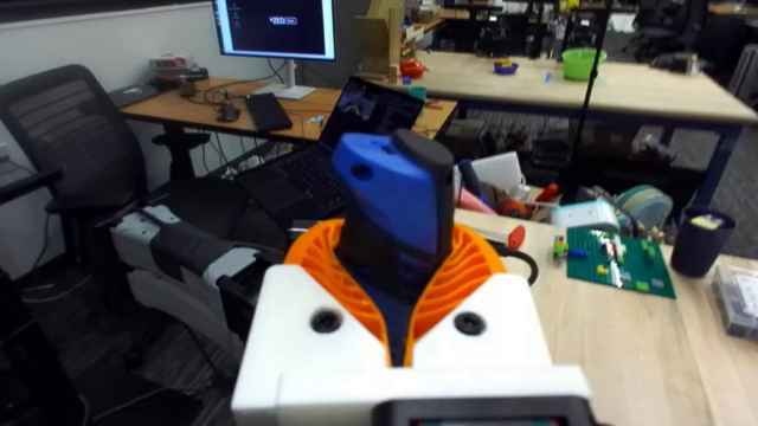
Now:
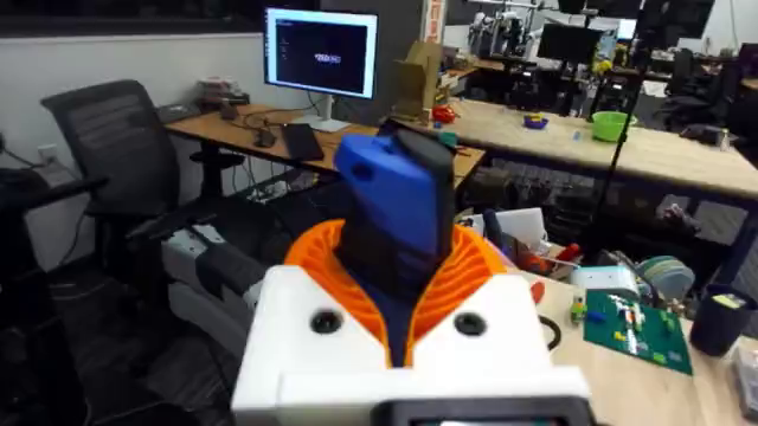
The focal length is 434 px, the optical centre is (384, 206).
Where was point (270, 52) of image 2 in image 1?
[222, 20]
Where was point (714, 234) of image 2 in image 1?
[689, 161]
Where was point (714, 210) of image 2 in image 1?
[688, 136]
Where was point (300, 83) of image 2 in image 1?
[258, 50]
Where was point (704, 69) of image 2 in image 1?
[670, 0]
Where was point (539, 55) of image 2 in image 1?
[504, 0]
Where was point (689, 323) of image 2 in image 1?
[670, 249]
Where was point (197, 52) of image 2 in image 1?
[144, 29]
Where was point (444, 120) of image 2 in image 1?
[413, 74]
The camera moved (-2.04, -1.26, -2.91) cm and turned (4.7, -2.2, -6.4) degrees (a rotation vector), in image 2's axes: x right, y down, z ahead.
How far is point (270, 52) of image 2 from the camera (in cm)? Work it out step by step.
Match in image 1: (222, 20)
Lens distortion: small
With the camera's turn undone = (222, 20) rotated by (-4.7, 2.2, 6.4) degrees = (264, 48)
Disparity in x = 264 - 270 = -6 px, too small to triangulate
Estimated depth ≈ 206.1 cm
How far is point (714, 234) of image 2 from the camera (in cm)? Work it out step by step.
Match in image 1: (689, 161)
Lens distortion: small
With the camera's turn undone = (689, 161) rotated by (-4.7, 2.2, 6.4) degrees = (715, 232)
Disparity in y = 232 - 234 = -2 px, too small to triangulate
Estimated depth ≈ 302.6 cm
